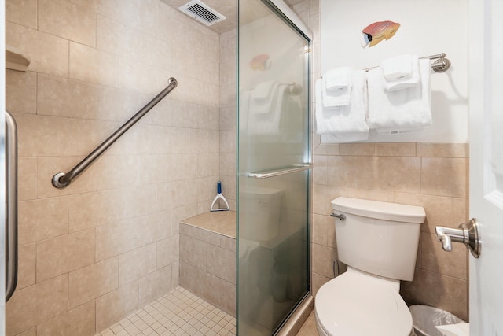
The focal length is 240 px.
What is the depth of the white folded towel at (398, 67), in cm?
114.6
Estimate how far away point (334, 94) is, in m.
1.34
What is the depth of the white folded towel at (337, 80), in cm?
131.1
